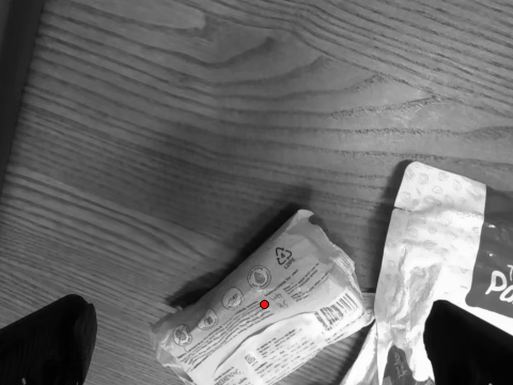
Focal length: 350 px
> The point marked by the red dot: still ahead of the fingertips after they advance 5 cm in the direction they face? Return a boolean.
true
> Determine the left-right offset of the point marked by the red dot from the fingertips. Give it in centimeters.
That's 0.6 cm to the right.
